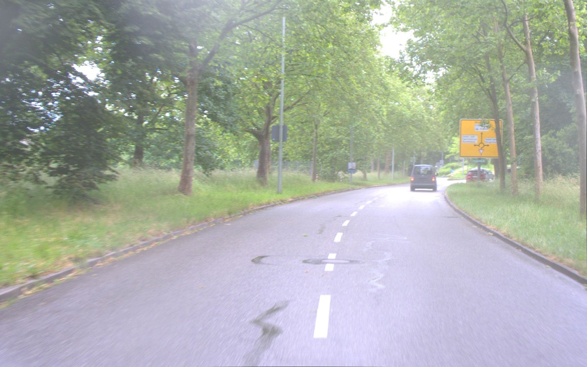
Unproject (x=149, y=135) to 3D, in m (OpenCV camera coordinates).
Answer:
(-6.30, -1.95, 46.38)

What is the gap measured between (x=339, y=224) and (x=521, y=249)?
6.41 metres

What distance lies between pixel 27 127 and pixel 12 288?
18.0 meters

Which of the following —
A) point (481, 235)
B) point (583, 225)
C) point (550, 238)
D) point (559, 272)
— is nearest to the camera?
point (559, 272)

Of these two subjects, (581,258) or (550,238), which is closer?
(581,258)

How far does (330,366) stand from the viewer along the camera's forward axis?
7.73m

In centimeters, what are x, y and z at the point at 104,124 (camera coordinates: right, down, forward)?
(-508, -149, 2846)

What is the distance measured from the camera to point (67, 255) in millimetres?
14790

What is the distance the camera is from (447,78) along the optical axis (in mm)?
58103

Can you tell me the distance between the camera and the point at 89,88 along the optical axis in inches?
1077

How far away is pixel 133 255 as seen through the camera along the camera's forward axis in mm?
17106

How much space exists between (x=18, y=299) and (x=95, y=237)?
5.44m

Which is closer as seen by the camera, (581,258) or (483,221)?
(581,258)

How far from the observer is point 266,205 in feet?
120

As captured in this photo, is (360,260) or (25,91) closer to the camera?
(360,260)

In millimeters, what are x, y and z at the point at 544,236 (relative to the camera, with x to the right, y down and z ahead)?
(4888, 1081, 20195)

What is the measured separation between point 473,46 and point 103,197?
2509 centimetres

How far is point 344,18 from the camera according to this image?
115 feet

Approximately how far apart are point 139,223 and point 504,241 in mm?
7405

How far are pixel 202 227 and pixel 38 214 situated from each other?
4062mm

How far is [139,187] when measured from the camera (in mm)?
32562

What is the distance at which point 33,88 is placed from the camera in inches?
1145

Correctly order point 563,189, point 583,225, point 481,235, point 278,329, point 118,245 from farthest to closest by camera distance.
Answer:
point 563,189 → point 481,235 → point 583,225 → point 118,245 → point 278,329
